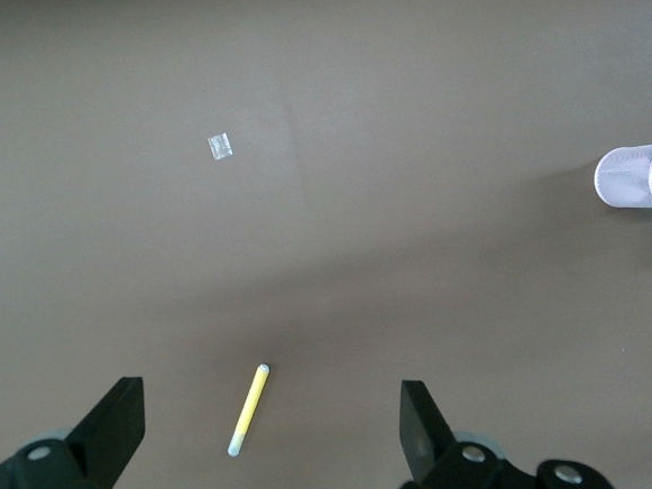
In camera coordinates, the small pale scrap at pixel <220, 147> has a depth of twenty-two inches.
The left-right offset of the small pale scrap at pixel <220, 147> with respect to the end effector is four inches to the left.
